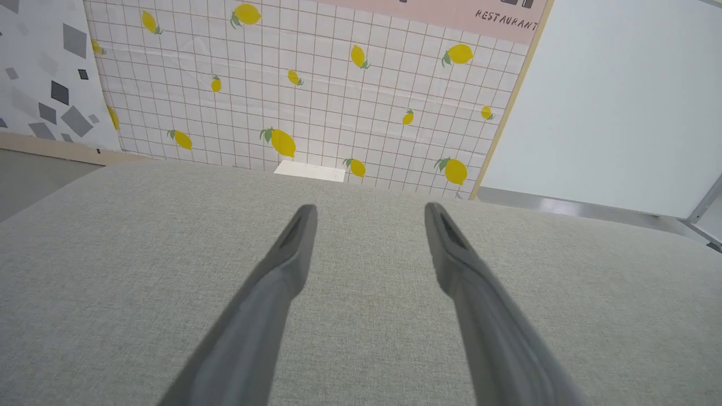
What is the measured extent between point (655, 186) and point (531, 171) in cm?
59.6

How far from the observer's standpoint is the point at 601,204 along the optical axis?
1.196m

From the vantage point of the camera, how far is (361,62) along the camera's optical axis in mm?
786

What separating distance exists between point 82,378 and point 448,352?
0.811 ft

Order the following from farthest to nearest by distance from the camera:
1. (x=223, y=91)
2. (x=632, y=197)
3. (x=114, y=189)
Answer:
1. (x=632, y=197)
2. (x=223, y=91)
3. (x=114, y=189)

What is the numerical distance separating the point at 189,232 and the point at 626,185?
1.592 meters

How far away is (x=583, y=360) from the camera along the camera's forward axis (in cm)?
21.7

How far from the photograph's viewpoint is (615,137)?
3.405 ft

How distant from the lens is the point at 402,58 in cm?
77.8

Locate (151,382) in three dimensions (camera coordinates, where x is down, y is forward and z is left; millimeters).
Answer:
(120, 164, 131)

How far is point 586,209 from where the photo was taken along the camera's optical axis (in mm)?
1212

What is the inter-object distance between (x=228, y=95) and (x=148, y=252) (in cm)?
72.5

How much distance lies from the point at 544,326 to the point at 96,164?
4.565 ft

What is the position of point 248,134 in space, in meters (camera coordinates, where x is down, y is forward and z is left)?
(-0.193, 0.911, 0.369)

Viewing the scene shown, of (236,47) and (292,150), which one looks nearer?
(236,47)

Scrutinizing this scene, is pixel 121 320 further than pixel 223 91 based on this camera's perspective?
No

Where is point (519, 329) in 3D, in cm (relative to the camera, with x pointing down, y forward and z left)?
(3.1, 6.1, -3.6)

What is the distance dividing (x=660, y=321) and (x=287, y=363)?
371 millimetres

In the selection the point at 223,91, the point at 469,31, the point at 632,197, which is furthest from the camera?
the point at 632,197

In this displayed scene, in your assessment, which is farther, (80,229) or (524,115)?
(524,115)

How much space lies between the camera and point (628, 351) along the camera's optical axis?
9.06 inches

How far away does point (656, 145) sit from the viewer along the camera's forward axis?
3.431 feet

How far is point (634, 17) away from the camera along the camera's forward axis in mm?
829
